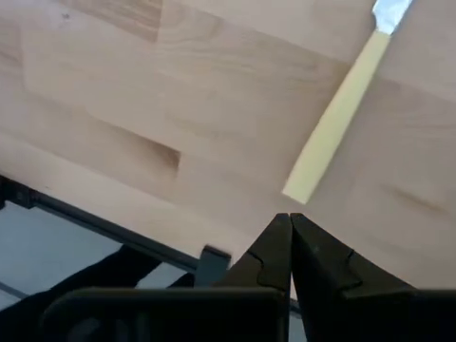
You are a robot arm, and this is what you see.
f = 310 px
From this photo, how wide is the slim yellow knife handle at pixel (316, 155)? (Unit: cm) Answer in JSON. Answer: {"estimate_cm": 1.5}
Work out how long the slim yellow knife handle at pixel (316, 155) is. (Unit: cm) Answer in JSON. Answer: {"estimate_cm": 11.1}
